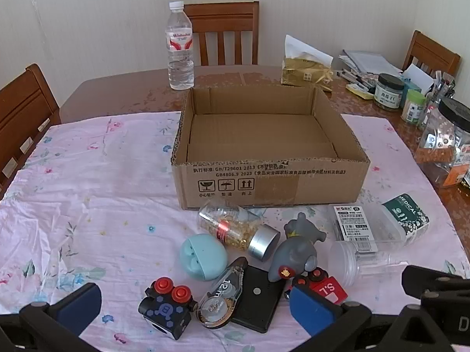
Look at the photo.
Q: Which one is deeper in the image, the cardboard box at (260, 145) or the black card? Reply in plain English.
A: My answer is the cardboard box.
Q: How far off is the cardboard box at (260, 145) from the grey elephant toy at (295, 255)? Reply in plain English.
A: approx 24.0 centimeters
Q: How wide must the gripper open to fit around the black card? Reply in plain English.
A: The black card: about 3.8 centimeters.
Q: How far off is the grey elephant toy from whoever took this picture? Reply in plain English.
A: It's 27.1 centimeters away.
